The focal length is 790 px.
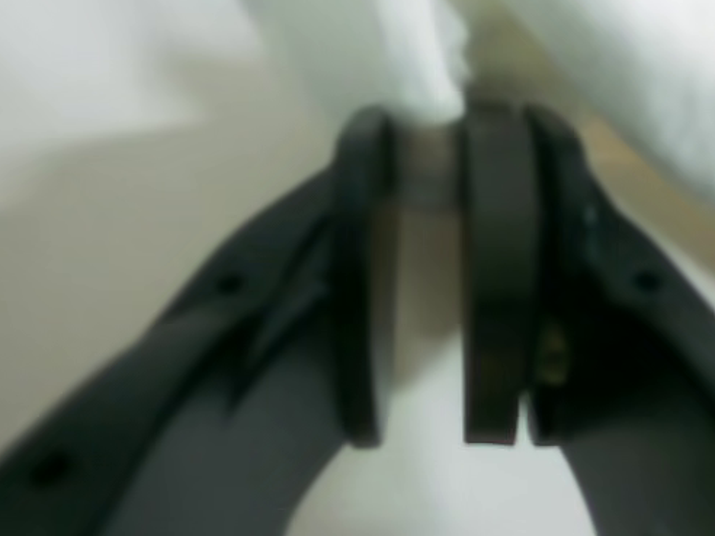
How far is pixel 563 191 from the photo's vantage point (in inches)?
3.68

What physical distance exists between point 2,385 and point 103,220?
0.032 m

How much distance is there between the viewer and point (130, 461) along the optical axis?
0.067 meters

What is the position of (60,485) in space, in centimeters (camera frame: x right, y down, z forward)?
(-2.2, 1.7, 6.5)

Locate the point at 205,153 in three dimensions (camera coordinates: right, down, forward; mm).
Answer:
(-26, -20, 140)

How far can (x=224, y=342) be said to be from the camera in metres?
0.079

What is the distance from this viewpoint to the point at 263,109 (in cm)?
13.9

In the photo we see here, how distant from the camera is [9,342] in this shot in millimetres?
142

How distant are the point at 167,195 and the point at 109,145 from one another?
0.013m

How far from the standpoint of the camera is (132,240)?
0.141 meters

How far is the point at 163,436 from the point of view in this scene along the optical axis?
0.228ft

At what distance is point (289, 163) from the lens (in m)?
0.139

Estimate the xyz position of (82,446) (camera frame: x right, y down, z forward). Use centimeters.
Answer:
(-2.2, 1.4, 6.9)

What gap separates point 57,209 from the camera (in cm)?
14.1

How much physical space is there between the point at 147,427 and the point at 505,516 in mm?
87
